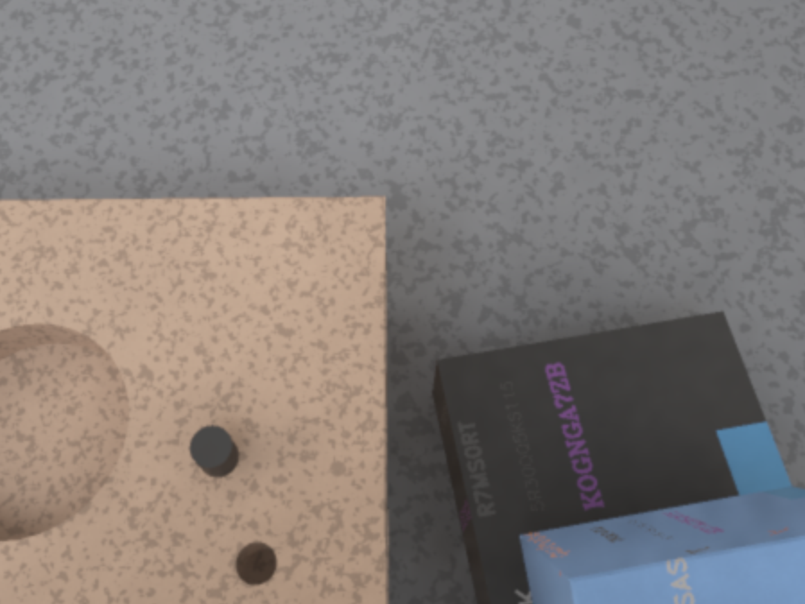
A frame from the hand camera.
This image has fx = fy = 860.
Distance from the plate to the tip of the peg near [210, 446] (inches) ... 0.4
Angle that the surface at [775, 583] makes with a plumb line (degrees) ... 72
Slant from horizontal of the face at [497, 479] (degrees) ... 0
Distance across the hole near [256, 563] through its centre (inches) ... 0.3
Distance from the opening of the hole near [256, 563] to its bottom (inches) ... 0.4
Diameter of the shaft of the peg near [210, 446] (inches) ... 0.3
